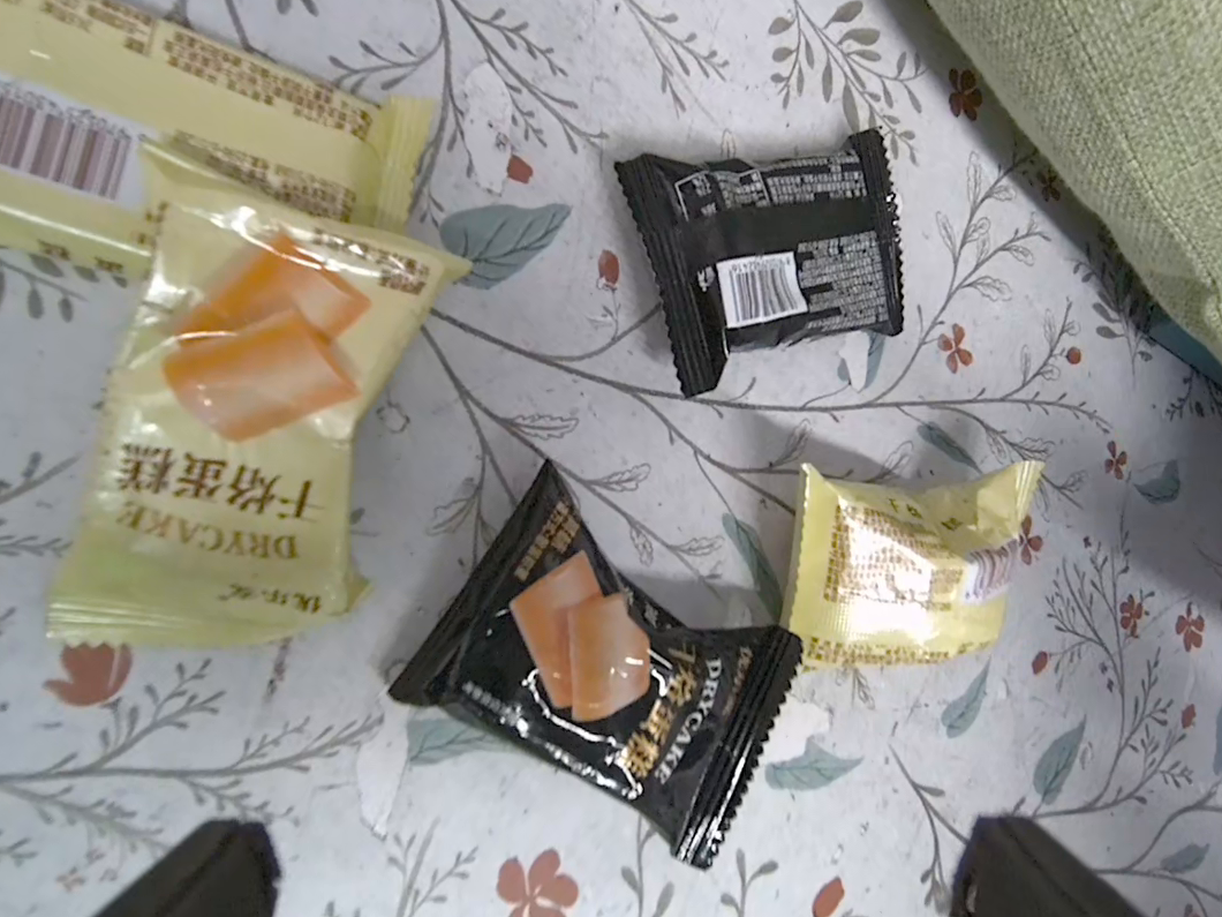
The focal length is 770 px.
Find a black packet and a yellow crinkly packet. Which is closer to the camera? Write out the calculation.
Black packet: at (671, 752), depth ≈ 16.3 cm
Yellow crinkly packet: at (902, 560), depth ≈ 18.4 cm
Depths: 16.3 < 18.4
Closer to the camera: black packet
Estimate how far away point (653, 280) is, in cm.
19.1
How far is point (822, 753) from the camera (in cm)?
20.3
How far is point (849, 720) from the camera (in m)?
0.208
